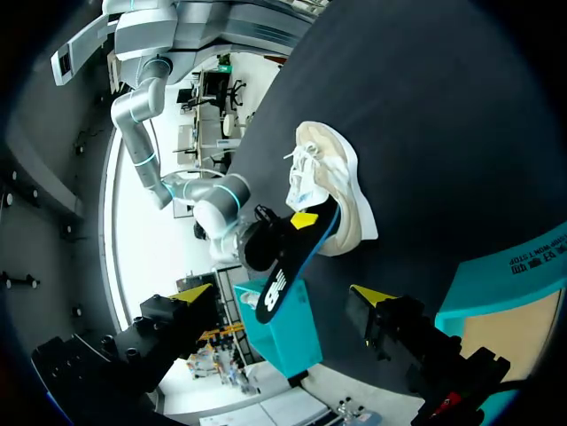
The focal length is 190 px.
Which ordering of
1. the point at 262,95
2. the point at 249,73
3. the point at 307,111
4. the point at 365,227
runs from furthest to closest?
the point at 249,73 > the point at 262,95 > the point at 307,111 > the point at 365,227

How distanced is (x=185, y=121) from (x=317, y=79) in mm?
4379

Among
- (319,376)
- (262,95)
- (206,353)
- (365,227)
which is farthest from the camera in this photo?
(206,353)

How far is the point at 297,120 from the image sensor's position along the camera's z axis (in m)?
0.462

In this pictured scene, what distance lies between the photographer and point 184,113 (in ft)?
11.699

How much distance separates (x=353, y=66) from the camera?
0.270m

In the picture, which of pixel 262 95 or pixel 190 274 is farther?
pixel 190 274

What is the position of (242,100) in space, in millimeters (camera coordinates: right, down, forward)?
(-748, -2199, 2977)

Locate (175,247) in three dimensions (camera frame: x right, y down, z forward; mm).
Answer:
(-1824, 505, 2825)

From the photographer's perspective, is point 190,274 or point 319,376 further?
point 190,274

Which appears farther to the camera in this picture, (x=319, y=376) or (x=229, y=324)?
(x=229, y=324)

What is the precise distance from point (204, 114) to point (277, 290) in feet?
15.839

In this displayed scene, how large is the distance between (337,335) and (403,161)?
444 mm

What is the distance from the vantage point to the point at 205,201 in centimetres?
45.6

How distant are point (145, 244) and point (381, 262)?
341.6 centimetres

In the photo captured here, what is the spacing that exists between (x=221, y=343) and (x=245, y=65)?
196.56 inches

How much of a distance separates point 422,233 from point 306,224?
191 mm

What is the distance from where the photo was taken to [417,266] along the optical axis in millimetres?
237

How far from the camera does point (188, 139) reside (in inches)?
136.34

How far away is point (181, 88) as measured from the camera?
3.637 m

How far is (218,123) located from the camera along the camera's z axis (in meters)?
3.939

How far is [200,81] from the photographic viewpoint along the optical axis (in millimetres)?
3355

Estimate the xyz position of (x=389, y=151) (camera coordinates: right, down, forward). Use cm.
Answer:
(17.9, -11.1, 26.1)
